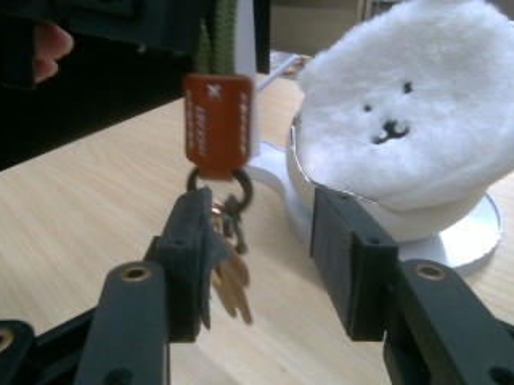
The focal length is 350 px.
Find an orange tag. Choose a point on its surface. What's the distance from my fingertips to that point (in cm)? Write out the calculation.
Where the fingertips would meet: at (258, 212), depth: about 11.2 cm
Orange tag: at (217, 93), depth: about 10.9 cm
Ahead = object depth - fingertip depth = 10.9 - 11.2 = -0.3 cm
Right of the fingertips: about -1.3 cm
Down from the fingertips: about -3.7 cm
Straight-line distance = sqrt(ahead^2 + right^2 + down^2) = sqrt((-0.3)^2 + (-1.3)^2 + (-3.7)^2) = 3.9 cm
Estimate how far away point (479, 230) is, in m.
0.257
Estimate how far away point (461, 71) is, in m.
0.178
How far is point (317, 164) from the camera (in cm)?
24.2
